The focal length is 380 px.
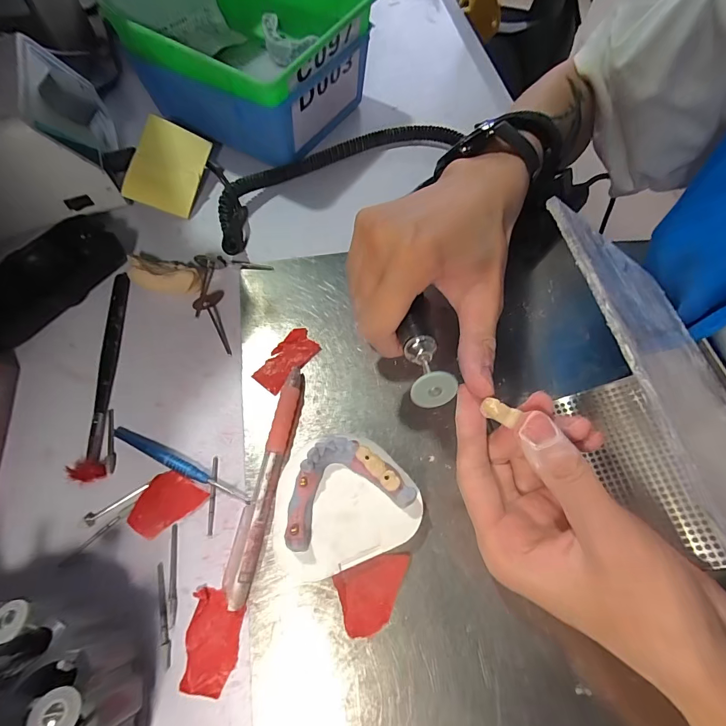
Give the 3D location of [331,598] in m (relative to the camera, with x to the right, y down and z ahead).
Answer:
(-0.017, 0.123, 0.201)

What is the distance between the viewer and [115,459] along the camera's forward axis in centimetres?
23.2

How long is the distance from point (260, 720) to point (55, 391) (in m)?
0.23

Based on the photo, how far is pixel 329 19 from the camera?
1.172ft

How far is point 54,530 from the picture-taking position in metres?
0.22

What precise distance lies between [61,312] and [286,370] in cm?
16.9

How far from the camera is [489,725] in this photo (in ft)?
0.59

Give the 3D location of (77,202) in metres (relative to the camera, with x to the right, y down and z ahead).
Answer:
(-0.222, -0.125, 0.298)

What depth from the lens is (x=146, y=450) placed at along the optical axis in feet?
0.76

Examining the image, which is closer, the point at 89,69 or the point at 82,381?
the point at 82,381

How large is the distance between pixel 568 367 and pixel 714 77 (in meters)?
0.20

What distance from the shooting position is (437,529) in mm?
214

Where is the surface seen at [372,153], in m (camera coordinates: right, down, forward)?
(0.009, -0.198, 0.363)

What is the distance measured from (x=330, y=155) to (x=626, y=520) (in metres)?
0.35

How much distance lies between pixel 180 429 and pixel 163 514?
0.166ft

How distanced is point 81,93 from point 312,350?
276 mm

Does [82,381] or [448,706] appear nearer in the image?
[448,706]

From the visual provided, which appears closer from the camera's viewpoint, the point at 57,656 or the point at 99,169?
the point at 57,656

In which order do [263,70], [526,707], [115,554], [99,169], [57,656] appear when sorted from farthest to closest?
[263,70], [99,169], [115,554], [526,707], [57,656]

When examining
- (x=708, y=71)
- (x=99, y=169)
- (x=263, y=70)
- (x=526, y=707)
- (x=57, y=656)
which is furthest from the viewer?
(x=263, y=70)

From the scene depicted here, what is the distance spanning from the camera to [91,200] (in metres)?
0.30

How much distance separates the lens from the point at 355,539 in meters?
0.20

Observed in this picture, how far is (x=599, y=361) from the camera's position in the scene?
263 mm
